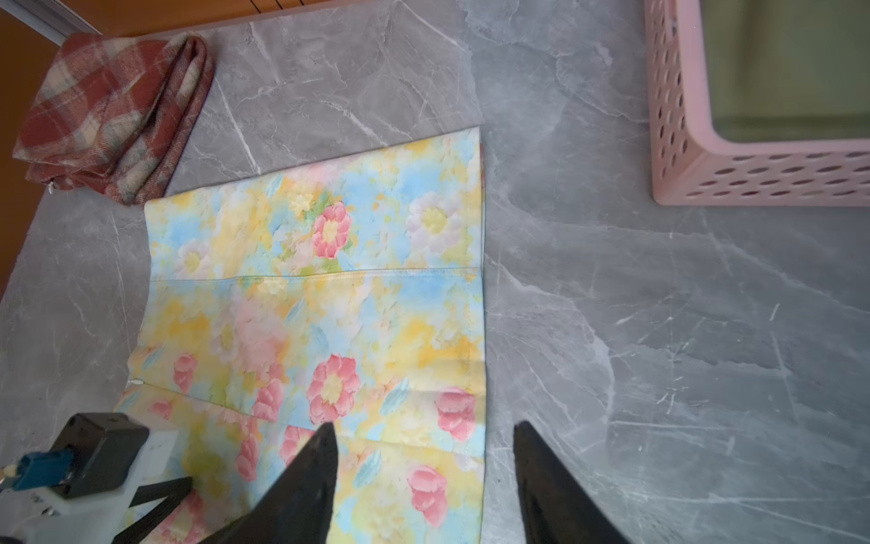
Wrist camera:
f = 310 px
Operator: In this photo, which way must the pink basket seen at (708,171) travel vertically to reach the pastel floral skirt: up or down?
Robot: Down
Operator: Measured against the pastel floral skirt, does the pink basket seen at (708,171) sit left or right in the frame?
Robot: Right
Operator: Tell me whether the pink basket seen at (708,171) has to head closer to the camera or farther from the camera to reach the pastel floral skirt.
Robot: Farther
